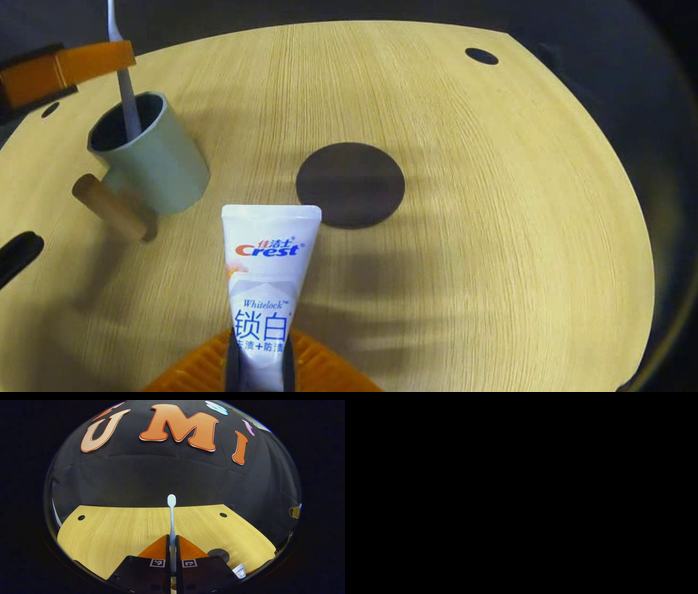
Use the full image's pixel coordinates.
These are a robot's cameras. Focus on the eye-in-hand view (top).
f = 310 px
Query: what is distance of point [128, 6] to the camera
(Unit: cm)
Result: 38.6 cm
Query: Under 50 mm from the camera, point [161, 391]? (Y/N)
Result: N
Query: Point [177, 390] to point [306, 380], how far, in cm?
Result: 5.0 cm
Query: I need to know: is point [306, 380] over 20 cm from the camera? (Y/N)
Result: N
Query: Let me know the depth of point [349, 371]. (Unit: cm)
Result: 10.7 cm
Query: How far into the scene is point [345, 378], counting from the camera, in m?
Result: 0.101 m
